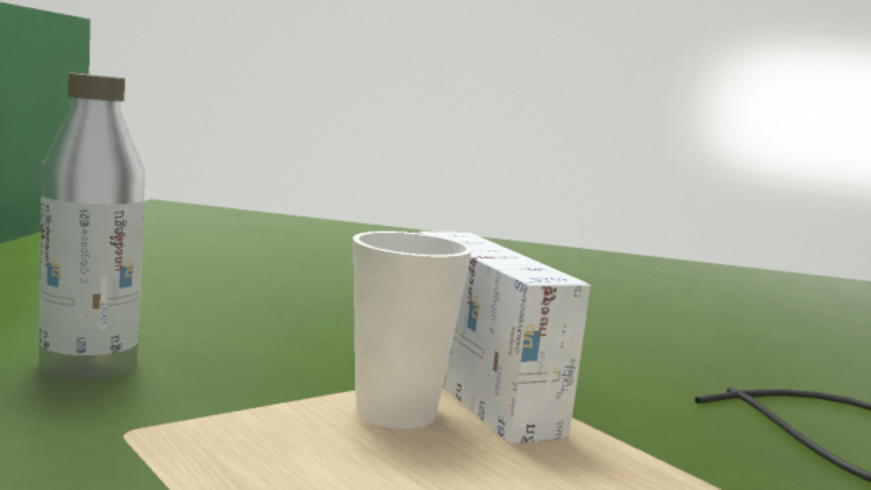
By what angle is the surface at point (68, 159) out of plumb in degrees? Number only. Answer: 24
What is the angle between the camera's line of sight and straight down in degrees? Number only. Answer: 79
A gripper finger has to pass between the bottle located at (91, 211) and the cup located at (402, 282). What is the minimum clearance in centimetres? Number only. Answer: 13.0
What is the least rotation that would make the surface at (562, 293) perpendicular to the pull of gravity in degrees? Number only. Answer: 89
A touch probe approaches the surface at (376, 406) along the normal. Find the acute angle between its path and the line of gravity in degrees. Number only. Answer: 84
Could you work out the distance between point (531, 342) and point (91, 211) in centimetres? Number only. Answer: 25.3
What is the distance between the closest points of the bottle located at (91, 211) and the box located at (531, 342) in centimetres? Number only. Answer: 17.6
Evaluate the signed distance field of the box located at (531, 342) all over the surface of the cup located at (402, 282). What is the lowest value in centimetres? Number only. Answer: 1.3
